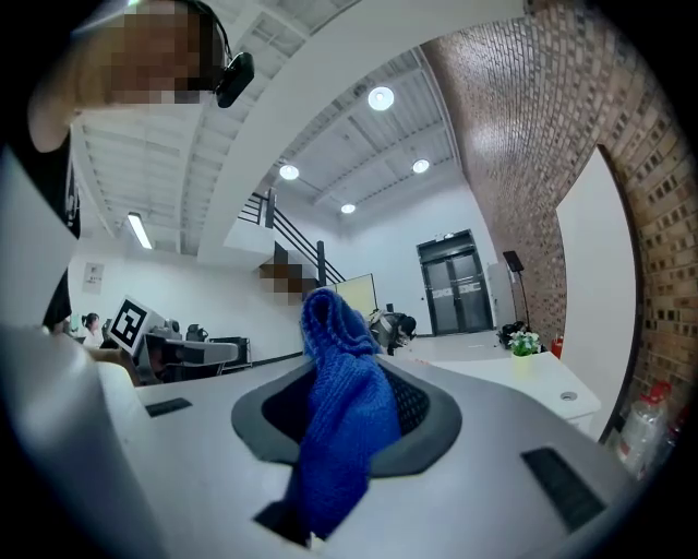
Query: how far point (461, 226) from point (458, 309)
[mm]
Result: I'd say 2768 millimeters.
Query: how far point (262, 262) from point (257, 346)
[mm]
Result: I'd say 2226 millimeters.
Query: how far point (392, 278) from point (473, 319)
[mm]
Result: I'd say 3179 millimeters.
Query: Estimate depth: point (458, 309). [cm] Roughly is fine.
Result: Approximately 473 centimeters.
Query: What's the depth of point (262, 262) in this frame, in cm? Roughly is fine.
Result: Looks like 375 centimeters.
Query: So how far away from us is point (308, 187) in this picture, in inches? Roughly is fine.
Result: Roughly 238 inches.
